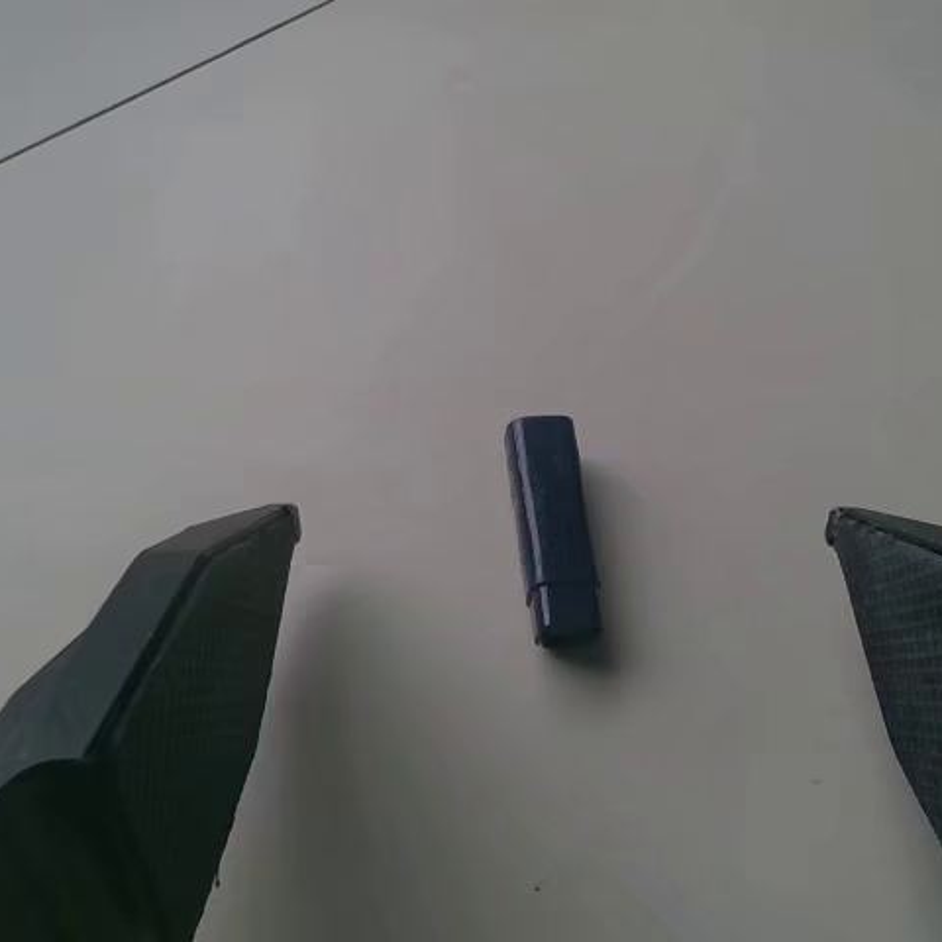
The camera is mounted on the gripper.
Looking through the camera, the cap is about 4.2 inches away.
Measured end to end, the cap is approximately 1.3 inches.
